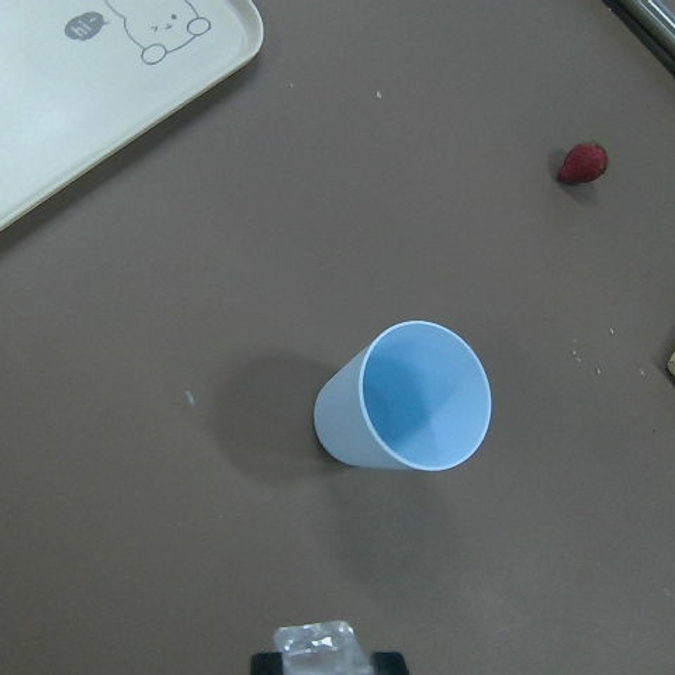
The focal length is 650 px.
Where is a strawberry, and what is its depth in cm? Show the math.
Pixel: (585, 162)
Edges: (582, 144), (582, 182)
Apparent size = 182 - 144 = 38 px
True size: about 2.9 cm
Depth = focal length * true size / apparent size = 650 * 2.9 / 38 = 49.6 cm
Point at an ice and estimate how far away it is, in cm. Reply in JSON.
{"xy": [326, 647], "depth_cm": 17.1}
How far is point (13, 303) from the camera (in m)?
0.35
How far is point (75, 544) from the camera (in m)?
0.33
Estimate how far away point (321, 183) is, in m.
0.44
